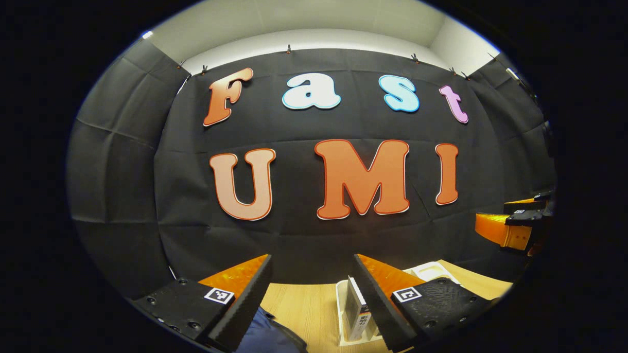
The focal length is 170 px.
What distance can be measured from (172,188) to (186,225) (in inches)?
8.08

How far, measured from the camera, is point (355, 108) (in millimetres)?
585

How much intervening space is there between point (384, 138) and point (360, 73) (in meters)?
0.37

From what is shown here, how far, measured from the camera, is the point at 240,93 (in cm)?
61.4

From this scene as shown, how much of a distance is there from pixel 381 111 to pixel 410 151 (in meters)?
0.21

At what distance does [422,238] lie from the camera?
0.56 metres

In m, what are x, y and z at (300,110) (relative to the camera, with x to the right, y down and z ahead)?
(-0.049, -0.289, 0.591)

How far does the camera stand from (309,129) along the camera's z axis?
0.59 meters

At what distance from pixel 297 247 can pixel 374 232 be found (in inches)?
12.36

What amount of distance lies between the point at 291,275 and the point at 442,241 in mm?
740

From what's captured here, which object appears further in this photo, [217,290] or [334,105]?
[334,105]

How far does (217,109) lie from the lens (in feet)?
2.03

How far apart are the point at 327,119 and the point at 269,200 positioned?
1.335 ft

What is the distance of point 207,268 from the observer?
58.4cm

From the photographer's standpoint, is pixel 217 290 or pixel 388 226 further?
pixel 388 226

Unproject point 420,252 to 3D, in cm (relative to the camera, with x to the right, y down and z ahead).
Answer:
(48.8, 39.0, 55.7)

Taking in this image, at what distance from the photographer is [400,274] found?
0.09 metres

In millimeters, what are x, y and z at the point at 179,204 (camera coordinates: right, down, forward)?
(-611, 140, 557)

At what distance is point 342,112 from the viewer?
586mm

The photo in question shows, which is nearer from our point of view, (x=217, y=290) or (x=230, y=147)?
(x=217, y=290)

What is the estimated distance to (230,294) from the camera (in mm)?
62
